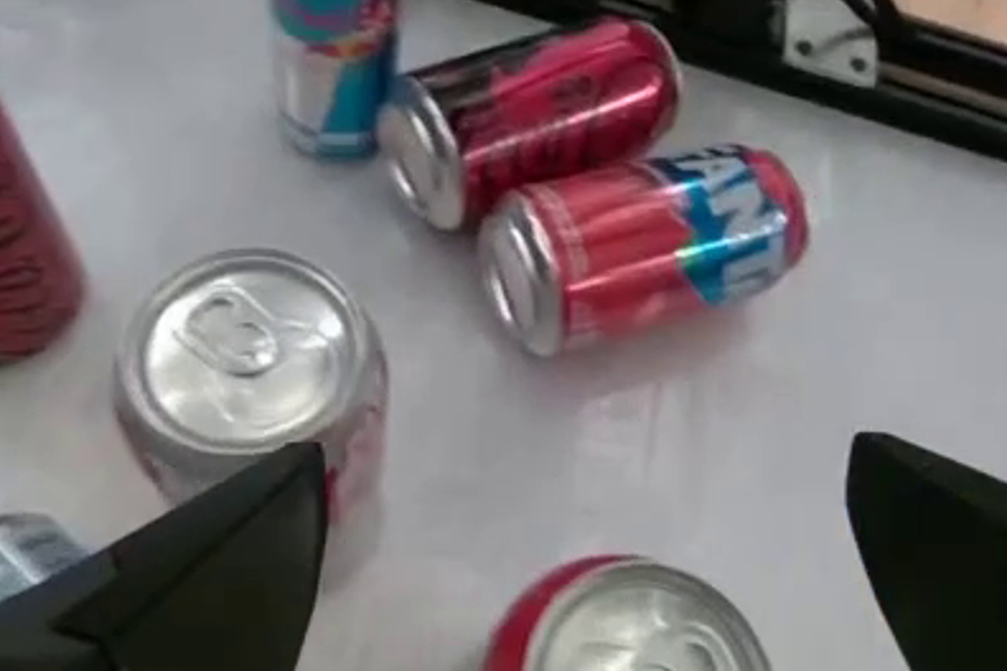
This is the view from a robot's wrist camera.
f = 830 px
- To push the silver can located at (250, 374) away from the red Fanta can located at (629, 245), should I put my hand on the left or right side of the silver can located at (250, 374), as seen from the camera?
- Right.
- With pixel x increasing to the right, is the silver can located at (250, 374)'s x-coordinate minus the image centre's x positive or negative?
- Negative.
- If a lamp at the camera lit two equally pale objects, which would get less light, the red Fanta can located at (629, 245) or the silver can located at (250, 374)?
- The red Fanta can.
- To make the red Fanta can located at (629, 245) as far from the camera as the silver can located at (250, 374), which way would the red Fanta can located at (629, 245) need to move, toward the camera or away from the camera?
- Toward the camera.
